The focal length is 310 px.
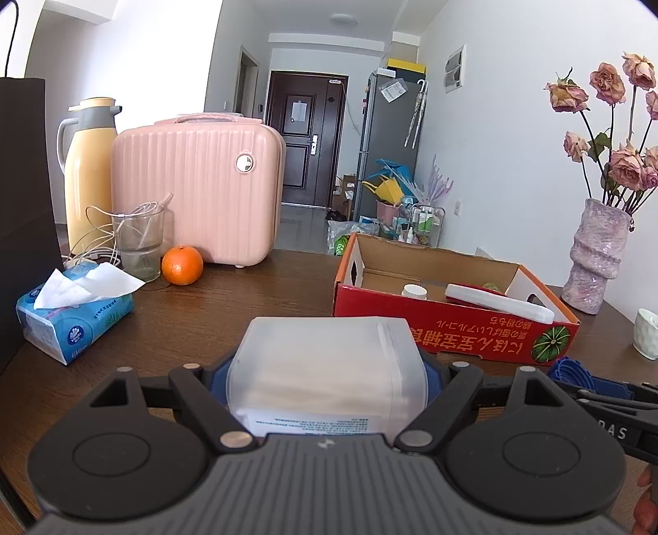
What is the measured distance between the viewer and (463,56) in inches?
62.54

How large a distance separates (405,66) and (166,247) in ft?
10.249

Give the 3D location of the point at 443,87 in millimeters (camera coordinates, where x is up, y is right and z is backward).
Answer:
(1524, 952, -2044)

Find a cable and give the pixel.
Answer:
(106, 252)

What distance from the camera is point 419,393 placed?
102mm

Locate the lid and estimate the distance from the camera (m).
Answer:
(572, 373), 0.182 m

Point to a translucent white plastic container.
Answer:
[325, 362]

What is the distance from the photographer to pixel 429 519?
0.036m

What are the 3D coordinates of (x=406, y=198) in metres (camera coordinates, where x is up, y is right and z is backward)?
(0.578, 0.604, -2.260)

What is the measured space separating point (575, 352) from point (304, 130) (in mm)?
4622

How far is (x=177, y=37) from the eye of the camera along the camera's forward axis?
6.261ft

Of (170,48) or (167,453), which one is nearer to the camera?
(167,453)

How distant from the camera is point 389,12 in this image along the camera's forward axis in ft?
7.957

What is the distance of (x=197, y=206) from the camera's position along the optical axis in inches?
17.37

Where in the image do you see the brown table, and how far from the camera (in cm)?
(247, 305), 39.7 cm

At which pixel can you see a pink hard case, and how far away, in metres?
(198, 189), 0.431 metres

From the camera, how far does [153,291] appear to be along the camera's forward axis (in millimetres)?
393

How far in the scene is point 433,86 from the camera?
7.577ft

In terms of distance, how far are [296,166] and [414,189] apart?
8.965 ft

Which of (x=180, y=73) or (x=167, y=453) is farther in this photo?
(x=180, y=73)

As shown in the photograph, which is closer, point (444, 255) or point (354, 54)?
point (444, 255)

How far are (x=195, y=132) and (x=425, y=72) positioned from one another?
10.004 ft
